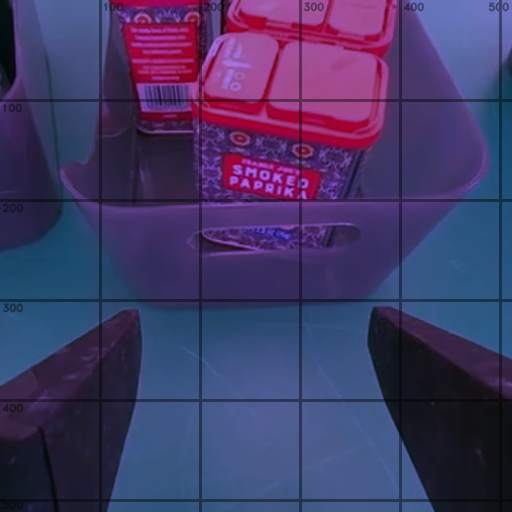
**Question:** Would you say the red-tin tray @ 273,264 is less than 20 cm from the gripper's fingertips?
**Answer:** Yes.

